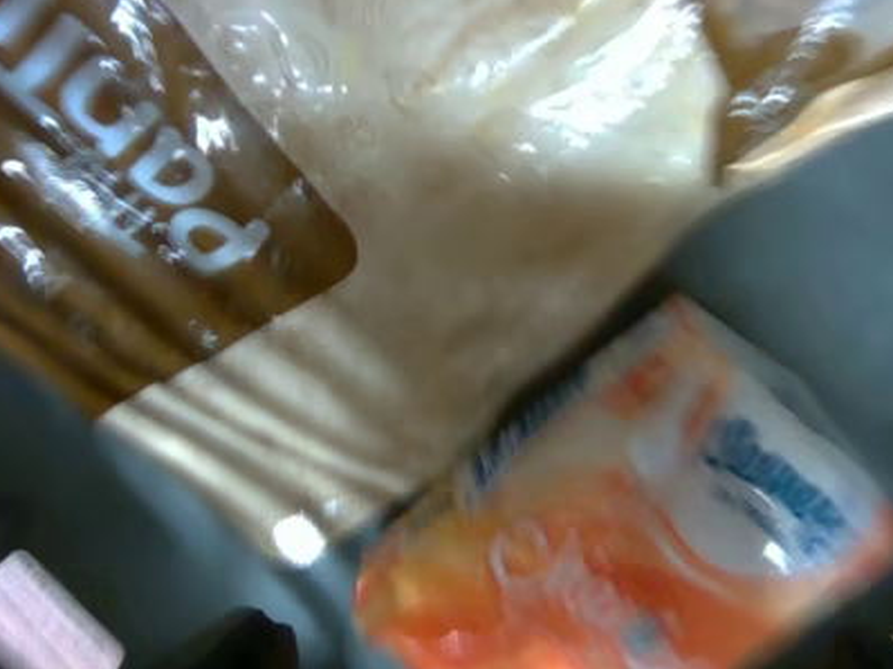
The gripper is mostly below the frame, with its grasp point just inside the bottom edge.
L/R of the orange pack at (660,524) w.r.t. gripper: right
the orange pack at (660,524) z-depth (millimetres): 105
hand-cam up/down offset from the tool axis to the orange pack at (660,524) (millimetres; positive means up): 9
